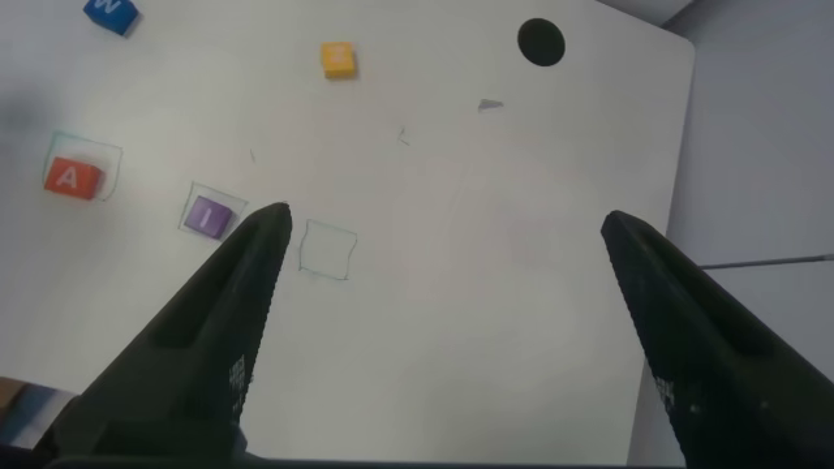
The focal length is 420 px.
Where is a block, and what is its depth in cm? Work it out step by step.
Location: (73, 176)
Edge pixels: (69, 194), (77, 161)
Apparent span = √((77 - 69)² + (194 - 161)²) = 34 px
True span ≈ 2.9 cm
Distance = focal length · true span / apparent span = 420 · 2.9 / 34 = 35.8 cm
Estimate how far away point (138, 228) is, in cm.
37.8
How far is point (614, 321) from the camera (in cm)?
46.1
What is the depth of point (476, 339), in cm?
42.8
